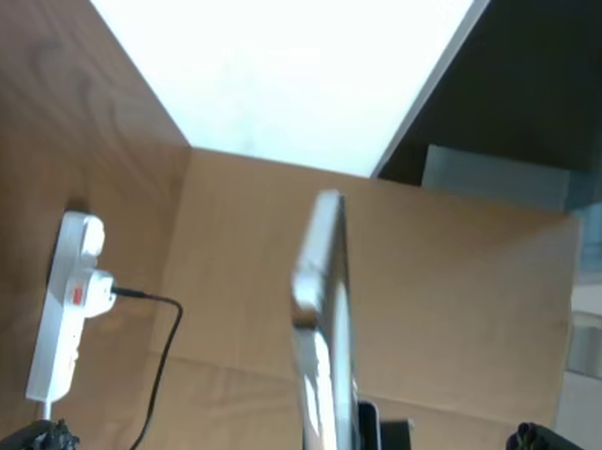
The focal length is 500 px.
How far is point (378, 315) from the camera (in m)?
0.937
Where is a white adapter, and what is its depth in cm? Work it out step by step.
Pixel: (81, 298)
Edge pixels: (60, 398), (96, 217)
Size in pixels = sqrt((96 - 60)**2 + (398 - 217)**2) = 185 px
Physical size ~ 20.5 cm
Distance from the camera = focal length * physical size / size in pixels = 500 * 20.5 / 185 = 55.4 cm
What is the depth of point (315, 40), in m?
0.492
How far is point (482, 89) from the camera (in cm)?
69.5
